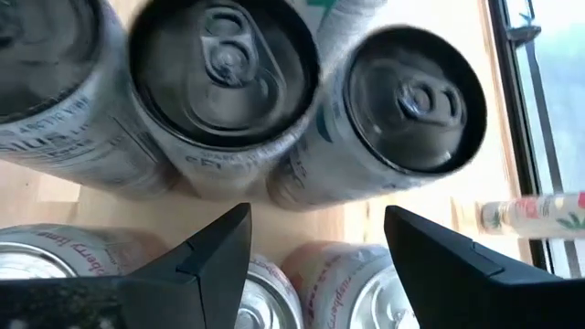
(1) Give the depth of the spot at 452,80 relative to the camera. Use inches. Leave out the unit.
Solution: 4.1
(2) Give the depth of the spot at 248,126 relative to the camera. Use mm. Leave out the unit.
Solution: 81
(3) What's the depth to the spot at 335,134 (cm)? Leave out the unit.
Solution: 9.8
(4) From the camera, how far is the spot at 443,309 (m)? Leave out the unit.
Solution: 0.072
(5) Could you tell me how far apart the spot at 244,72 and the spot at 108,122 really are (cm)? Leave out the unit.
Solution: 4.6
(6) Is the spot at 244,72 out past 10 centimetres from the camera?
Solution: No.
